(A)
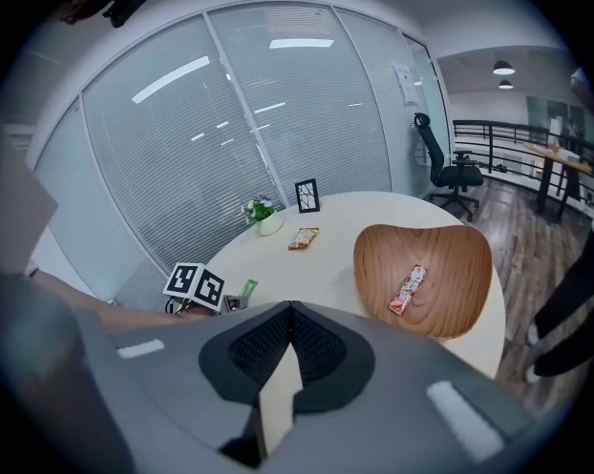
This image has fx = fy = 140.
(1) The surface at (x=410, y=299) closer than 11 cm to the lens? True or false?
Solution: false
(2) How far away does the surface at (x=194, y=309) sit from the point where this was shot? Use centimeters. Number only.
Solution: 20.5
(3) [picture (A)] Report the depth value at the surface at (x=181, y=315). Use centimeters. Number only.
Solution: 18.7
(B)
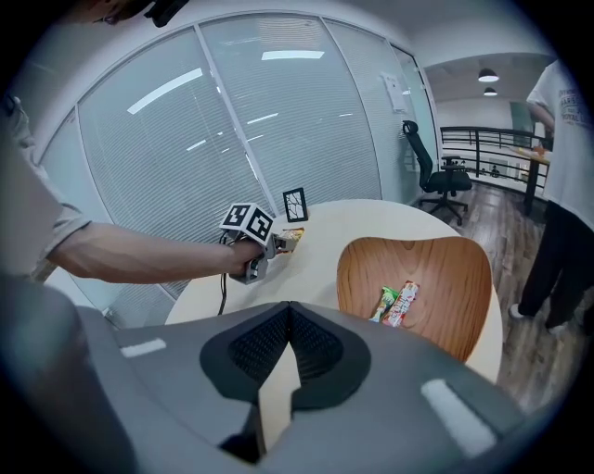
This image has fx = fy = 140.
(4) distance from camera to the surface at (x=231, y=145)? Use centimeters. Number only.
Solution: 72.1
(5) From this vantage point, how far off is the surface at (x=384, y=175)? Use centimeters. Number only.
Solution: 122.6
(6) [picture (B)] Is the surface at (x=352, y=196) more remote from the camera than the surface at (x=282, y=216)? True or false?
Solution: true
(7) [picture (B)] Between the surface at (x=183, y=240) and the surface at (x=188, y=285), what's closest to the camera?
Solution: surface at (x=188, y=285)
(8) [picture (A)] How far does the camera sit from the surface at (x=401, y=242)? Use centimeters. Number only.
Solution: 27.1
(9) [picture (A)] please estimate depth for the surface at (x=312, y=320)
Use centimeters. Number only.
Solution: 7.8
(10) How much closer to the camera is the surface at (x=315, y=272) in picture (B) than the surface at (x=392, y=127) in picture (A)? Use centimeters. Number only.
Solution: 64.7
